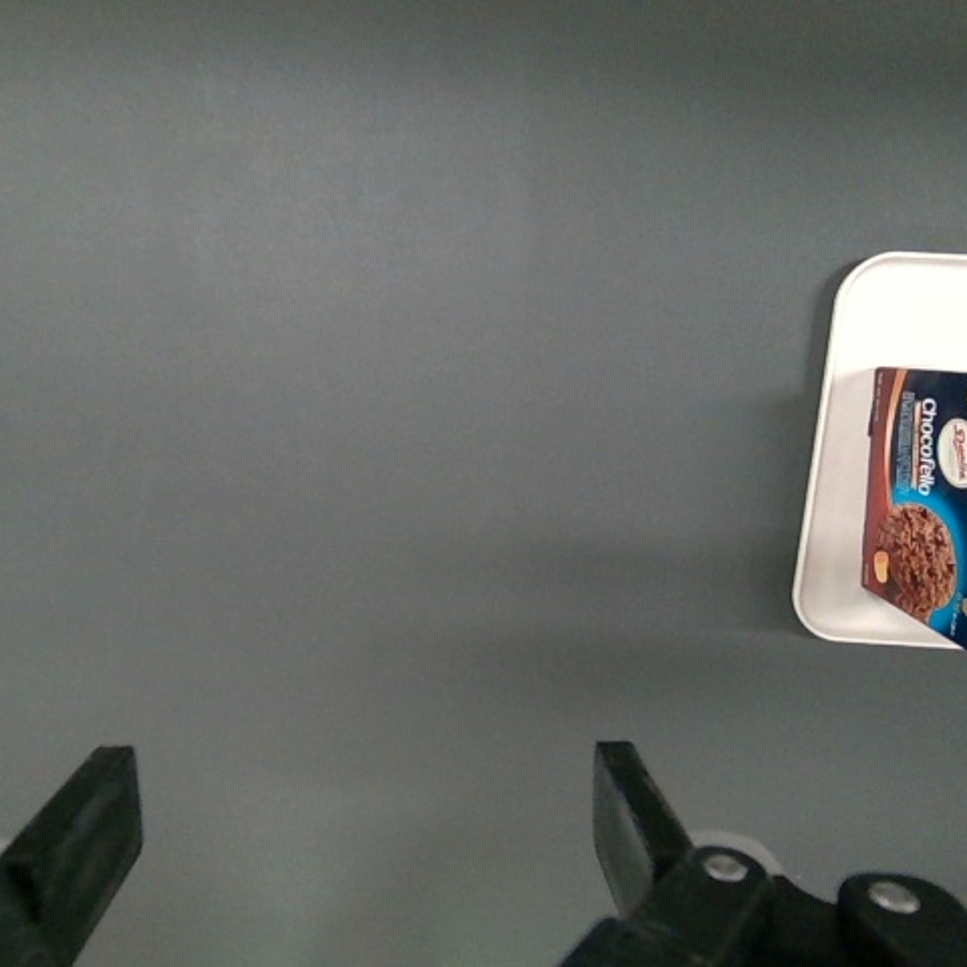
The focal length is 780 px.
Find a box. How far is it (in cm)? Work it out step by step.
Position in the image: (959, 522)
Edges: (958, 373), (958, 643)
Apparent size = 643 − 373 = 270 px
True size ≈ 14.6 cm
Distance = focal length × true size ÷ apparent size = 780 × 14.6 ÷ 270 = 42.2 cm
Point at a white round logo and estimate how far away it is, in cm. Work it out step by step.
Position in the image: (959, 444)
Edges: (958, 420), (958, 488)
Apparent size = 488 − 420 = 68 px
True size ≈ 3.7 cm
Distance = focal length × true size ÷ apparent size = 780 × 3.7 ÷ 68 = 42.4 cm
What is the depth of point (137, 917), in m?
0.627
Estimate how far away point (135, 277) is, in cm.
52.7
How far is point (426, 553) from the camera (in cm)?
56.2
